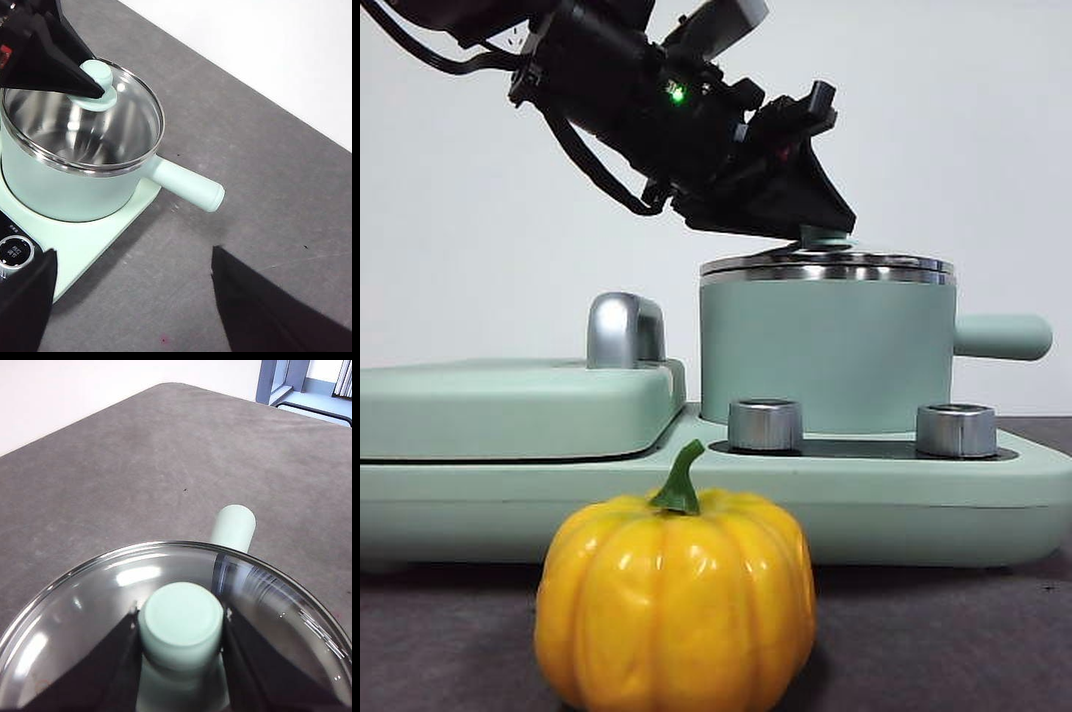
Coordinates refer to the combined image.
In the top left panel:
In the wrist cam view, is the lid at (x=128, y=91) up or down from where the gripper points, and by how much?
up: 2.1cm

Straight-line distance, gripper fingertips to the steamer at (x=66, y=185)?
19.6cm

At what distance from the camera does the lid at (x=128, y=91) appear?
37.5cm

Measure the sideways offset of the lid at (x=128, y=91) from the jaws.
left: 0.7cm

